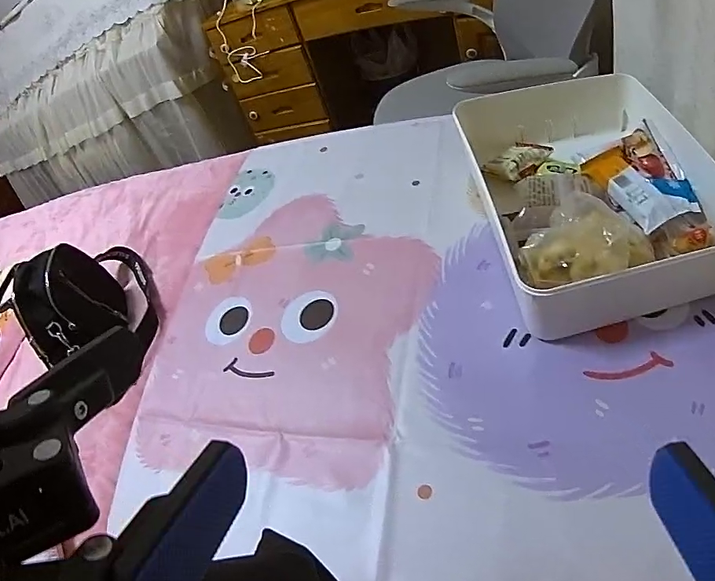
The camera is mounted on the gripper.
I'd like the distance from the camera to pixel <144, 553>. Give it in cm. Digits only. 7.3
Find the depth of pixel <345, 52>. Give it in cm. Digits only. 171.7
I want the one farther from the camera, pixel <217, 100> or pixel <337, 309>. pixel <217, 100>
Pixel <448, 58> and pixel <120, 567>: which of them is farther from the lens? pixel <448, 58>
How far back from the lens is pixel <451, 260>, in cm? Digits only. 51.5
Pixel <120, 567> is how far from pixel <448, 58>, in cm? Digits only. 197.3
